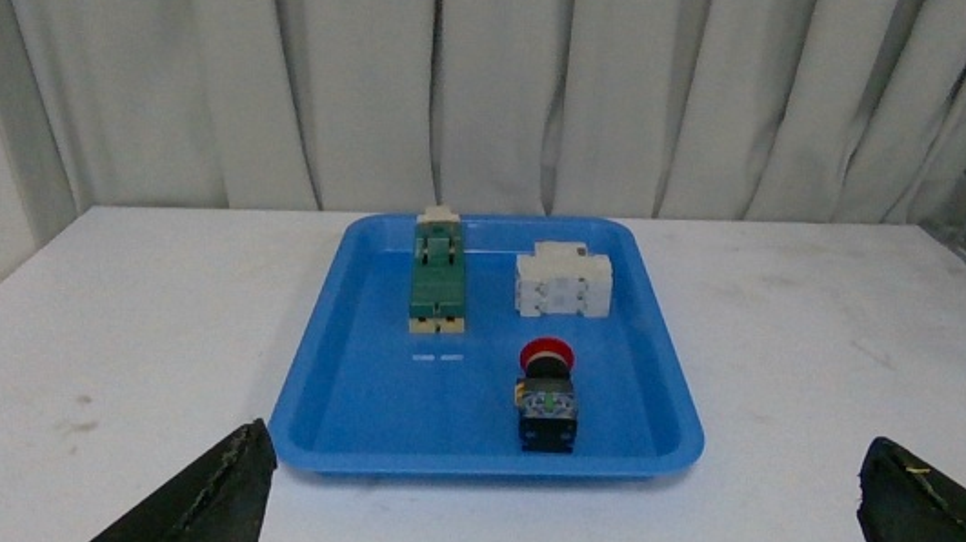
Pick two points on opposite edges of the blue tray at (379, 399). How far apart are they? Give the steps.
True size ~ 25.9 cm
Opposite edges: (300, 344), (671, 349)
Apparent size = sqrt((671 - 300)**2 + (349 - 344)**2) = 371 px
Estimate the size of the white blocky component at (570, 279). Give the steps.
True size ~ 7.5 cm
Opposite edges: (517, 278), (612, 280)
Apparent size = sqrt((612 - 517)**2 + (280 - 278)**2) = 95 px
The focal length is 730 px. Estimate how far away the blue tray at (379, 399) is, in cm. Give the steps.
Distance from the camera = focal length * true size / apparent size = 730 * 25.9 / 371 = 51.0 cm
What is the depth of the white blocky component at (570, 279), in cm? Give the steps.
Distance from the camera = focal length * true size / apparent size = 730 * 7.5 / 95 = 57.6 cm
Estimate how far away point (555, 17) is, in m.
0.62
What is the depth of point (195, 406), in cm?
49.3
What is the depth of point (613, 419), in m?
0.49
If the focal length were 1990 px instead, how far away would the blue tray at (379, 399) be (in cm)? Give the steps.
Distance from the camera = focal length * true size / apparent size = 1990 * 25.9 / 371 = 138.9 cm
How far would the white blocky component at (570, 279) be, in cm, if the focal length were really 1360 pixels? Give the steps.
Distance from the camera = focal length * true size / apparent size = 1360 * 7.5 / 95 = 107.4 cm
